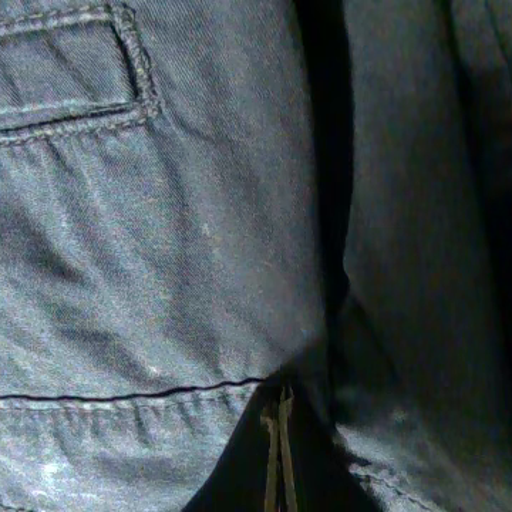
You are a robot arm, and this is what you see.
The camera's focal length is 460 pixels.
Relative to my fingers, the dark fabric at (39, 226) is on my left.
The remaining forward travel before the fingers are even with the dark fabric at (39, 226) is 32 mm.
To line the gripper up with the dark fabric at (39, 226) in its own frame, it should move 58 mm to the left and 31 mm up.
